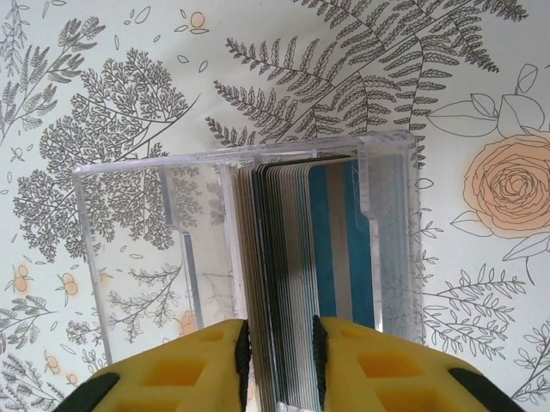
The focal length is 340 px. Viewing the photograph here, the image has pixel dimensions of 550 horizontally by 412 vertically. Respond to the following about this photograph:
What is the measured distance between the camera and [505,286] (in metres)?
0.138

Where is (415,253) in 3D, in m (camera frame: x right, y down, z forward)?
(0.061, 0.021, 0.147)

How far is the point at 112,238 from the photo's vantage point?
20.0cm

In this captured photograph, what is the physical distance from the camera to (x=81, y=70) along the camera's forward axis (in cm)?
18.7

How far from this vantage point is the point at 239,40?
156 millimetres

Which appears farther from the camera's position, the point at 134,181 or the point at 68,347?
the point at 68,347

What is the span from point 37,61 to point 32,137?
0.150ft

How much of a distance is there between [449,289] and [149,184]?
0.159 m

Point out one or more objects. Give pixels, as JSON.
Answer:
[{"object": "clear plastic box", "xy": [129, 249]}]

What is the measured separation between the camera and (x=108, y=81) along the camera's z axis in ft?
0.600

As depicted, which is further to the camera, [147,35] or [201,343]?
[147,35]

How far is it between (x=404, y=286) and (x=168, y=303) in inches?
5.13

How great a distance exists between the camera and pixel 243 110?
16.1 centimetres

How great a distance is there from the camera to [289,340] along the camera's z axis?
9.9 cm

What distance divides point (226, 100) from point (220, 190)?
0.045 metres

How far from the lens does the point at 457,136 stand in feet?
0.442

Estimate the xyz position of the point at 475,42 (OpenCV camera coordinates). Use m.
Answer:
(0.076, -0.063, 0.127)

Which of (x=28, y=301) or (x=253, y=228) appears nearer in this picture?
(x=253, y=228)
